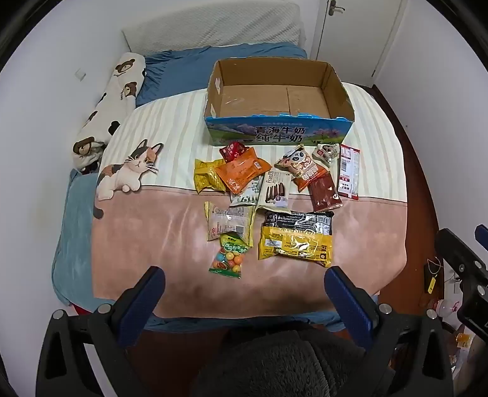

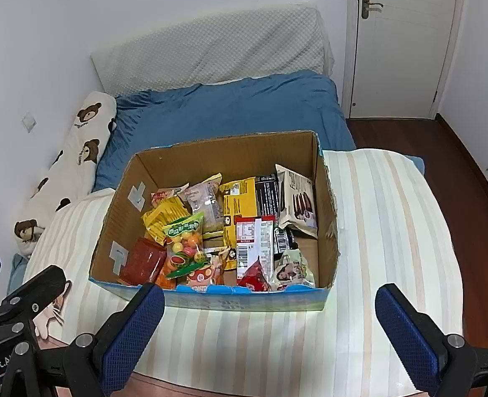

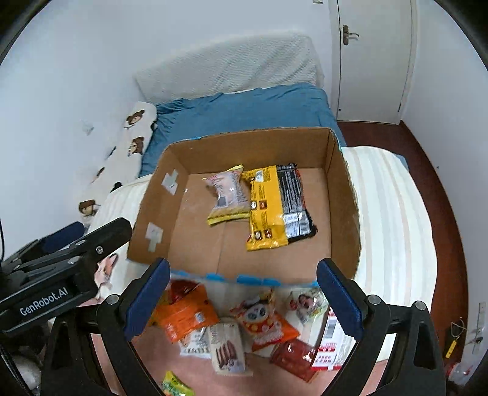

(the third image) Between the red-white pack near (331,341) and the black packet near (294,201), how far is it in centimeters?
Roughly 26.7 centimetres.
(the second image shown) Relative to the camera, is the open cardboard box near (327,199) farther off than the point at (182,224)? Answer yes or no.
No.
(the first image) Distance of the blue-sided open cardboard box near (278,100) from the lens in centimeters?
Roughly 50.7 centimetres.
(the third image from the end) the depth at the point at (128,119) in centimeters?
Roughly 55.3 centimetres.
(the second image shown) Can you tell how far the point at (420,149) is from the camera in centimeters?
Roughly 166.2 centimetres.
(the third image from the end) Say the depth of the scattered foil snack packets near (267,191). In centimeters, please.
Roughly 40.3 centimetres.
